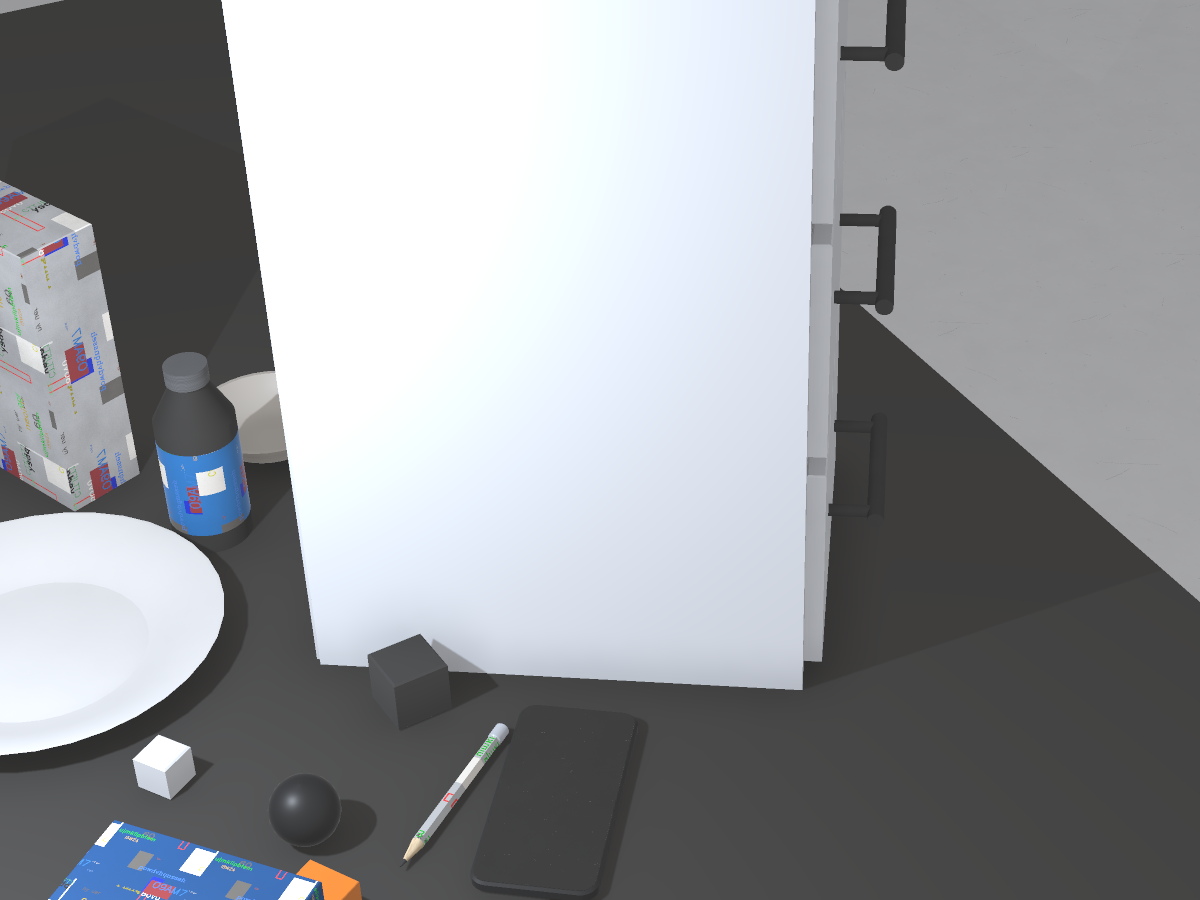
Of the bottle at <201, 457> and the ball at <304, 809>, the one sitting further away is the bottle.
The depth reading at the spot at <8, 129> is 6.9 feet.
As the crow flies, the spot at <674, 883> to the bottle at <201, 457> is 1.5 feet.
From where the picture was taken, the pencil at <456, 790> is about 4.4 feet away.
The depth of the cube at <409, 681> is 4.5 feet.
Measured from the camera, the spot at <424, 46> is 3.9 feet away.
